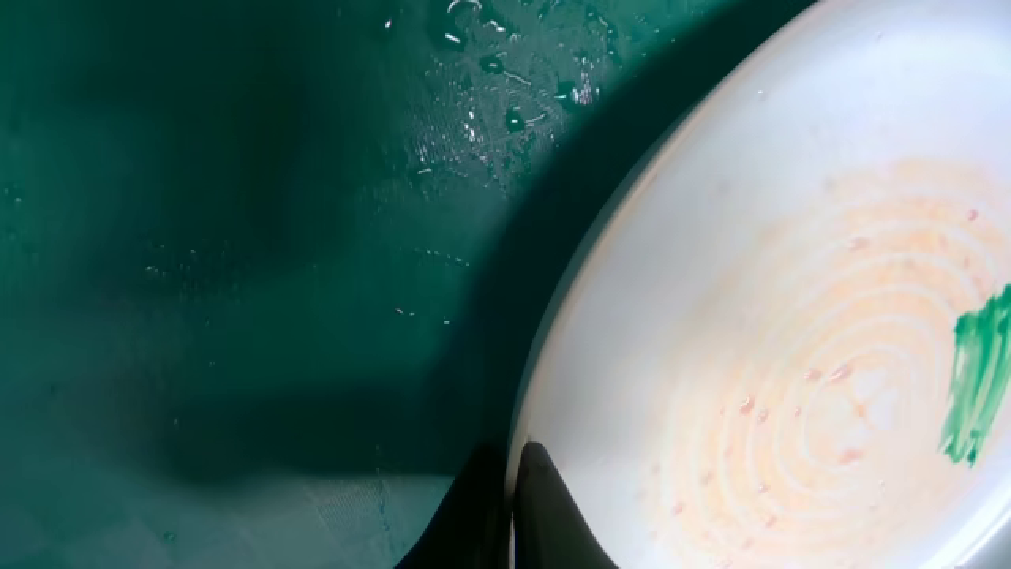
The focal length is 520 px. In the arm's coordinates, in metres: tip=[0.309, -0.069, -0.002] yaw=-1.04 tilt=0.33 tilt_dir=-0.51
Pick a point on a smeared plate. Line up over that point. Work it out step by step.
Smeared plate: at (735, 410)
Going straight down, the gripper lands at: (501, 464)
Error right in the image ≈ 0.051 m
Error up in the image ≈ 0.005 m
Image right, in the arm's axes = (cos(yaw), sin(yaw)) = (cos(-1.04), sin(-1.04)) = (0.506, -0.862)
Image up, in the arm's axes = (-sin(yaw), cos(yaw)) = (0.862, 0.506)
Move = error right · image right + error up · image up = 0.051 · (0.506, -0.862) + 0.005 · (0.862, 0.506) = (0.030, -0.041) m
New position = tip + move = (0.309, -0.069) + (0.030, -0.041) = (0.339, -0.110) m
Length of the move = √(0.030² + (-0.041)²) = 0.051 m
Already lined up (within 0.02 m)? 0.051 ≥ 0.02, so no
